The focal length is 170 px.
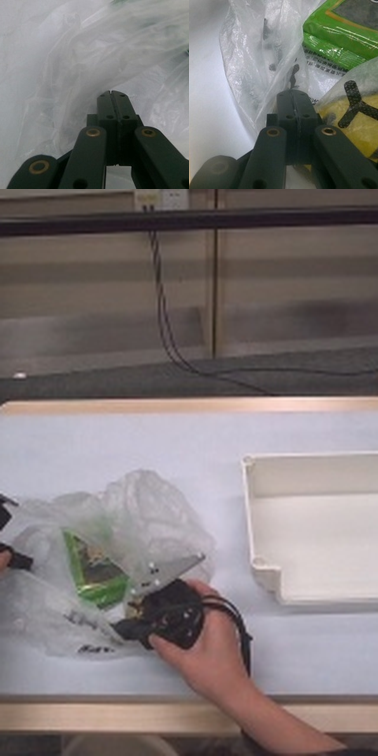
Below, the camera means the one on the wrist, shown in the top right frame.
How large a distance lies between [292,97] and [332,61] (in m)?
0.03

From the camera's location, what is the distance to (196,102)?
0.14m

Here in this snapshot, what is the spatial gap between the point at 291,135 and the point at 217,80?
10.0cm

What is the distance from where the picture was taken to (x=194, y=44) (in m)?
0.18

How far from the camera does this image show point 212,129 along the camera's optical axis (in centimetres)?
12.6

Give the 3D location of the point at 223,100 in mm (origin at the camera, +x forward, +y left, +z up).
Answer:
(137, 49, -5)

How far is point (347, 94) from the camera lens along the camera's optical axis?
0.09 meters

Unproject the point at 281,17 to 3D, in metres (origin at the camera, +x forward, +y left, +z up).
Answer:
(0.157, 0.002, 0.071)

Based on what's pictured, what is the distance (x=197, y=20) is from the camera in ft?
0.68

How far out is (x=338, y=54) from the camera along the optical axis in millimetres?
116

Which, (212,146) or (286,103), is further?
(212,146)

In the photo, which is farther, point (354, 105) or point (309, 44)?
point (309, 44)

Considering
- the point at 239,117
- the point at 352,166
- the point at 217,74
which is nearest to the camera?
the point at 352,166

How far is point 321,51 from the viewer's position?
0.391 feet

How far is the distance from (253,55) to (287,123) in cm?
9.0

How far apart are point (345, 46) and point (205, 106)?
11.7 cm

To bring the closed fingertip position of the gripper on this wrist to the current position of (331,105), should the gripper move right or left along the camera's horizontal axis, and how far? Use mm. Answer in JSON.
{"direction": "right", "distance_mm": 21}

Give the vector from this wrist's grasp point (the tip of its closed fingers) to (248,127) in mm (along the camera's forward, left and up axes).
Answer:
(-7, 26, -14)

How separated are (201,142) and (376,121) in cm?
11.4

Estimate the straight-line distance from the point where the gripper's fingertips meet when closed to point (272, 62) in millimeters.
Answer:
39

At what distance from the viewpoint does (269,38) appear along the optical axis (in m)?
0.15

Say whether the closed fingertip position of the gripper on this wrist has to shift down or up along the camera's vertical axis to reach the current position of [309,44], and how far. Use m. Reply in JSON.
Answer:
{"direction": "up", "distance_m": 0.041}

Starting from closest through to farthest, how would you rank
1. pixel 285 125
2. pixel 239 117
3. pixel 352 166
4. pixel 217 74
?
pixel 352 166, pixel 285 125, pixel 239 117, pixel 217 74

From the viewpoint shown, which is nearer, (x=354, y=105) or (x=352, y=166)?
(x=352, y=166)

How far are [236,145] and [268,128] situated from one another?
54 millimetres

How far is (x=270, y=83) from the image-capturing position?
120 mm

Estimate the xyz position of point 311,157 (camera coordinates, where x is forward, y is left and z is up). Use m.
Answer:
(0.078, -0.013, -0.029)
